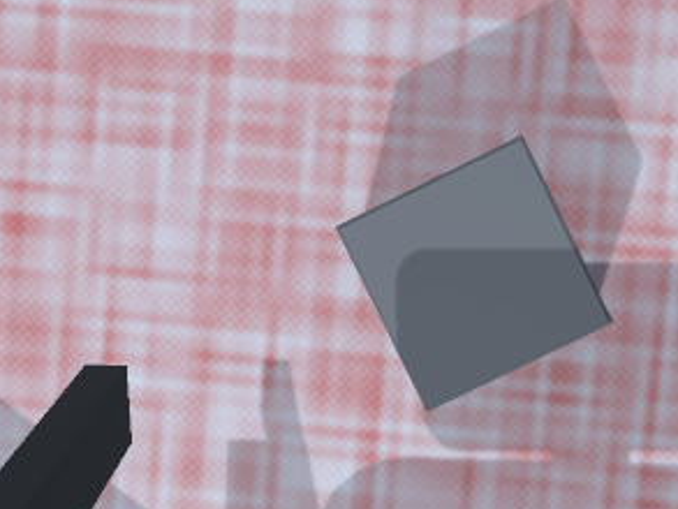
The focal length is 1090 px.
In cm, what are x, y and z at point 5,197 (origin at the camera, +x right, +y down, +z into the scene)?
(-7.0, -1.2, 24.2)

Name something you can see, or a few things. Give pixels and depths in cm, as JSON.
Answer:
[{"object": "block", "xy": [475, 274], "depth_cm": 19.1}]

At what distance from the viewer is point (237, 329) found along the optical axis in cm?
23.6

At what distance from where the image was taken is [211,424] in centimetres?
23.8

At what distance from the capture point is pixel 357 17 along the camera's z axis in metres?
0.23

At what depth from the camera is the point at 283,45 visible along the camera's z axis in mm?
231

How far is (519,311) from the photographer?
0.623ft

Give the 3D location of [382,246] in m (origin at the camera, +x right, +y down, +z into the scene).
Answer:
(0.008, -0.001, 0.193)

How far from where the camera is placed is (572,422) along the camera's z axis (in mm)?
226

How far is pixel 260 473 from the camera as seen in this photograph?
237 millimetres

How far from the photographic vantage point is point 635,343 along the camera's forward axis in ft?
0.73
